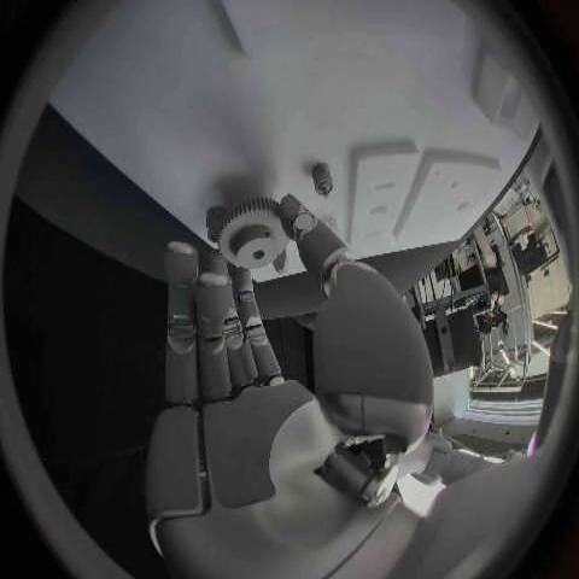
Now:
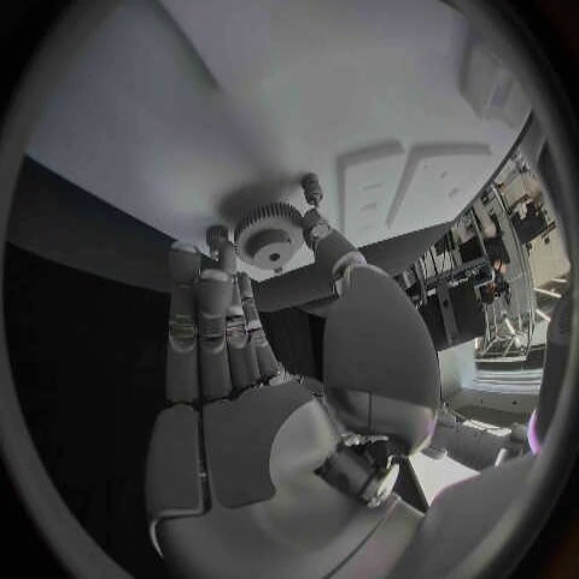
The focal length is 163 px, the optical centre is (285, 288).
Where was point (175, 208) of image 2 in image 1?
[178, 181]
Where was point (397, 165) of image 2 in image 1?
[410, 167]
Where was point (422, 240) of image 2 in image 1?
[425, 261]
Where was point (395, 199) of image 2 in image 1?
[405, 206]
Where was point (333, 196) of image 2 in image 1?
[343, 191]
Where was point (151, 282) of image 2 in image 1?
[147, 265]
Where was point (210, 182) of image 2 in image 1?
[216, 157]
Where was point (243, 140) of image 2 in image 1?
[255, 114]
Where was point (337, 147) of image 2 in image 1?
[350, 138]
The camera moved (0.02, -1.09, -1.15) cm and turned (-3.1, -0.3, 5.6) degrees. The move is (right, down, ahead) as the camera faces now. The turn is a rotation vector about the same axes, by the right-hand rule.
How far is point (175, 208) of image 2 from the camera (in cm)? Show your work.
In image 1: (178, 181)
Lens distortion: too large to triangulate
Depth ≈ 10.6 cm
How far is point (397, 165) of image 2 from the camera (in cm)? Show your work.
In image 1: (410, 167)
Lens distortion: too large to triangulate
Depth ≈ 9.5 cm
